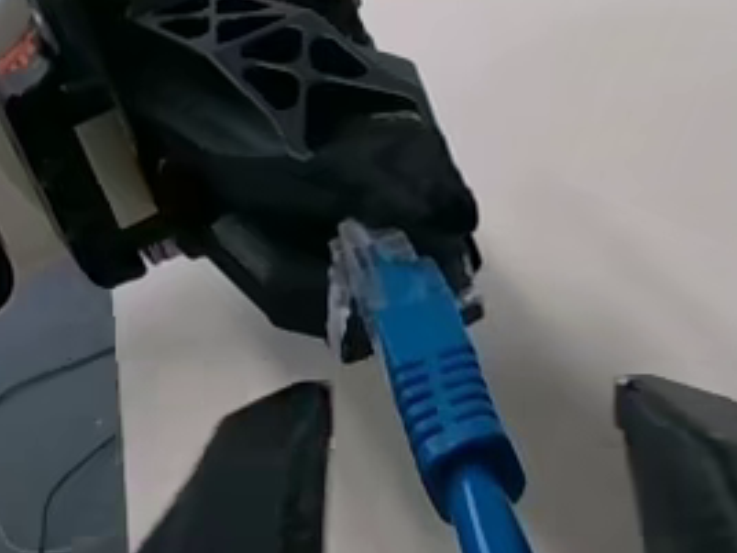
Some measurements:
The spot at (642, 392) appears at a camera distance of 10 cm.
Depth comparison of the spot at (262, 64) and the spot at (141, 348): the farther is the spot at (141, 348).
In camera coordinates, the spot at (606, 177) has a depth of 30 cm.
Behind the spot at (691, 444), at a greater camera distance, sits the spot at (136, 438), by 25 cm.
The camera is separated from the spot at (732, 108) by 29 cm.
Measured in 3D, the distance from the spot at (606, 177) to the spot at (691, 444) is 23 cm.
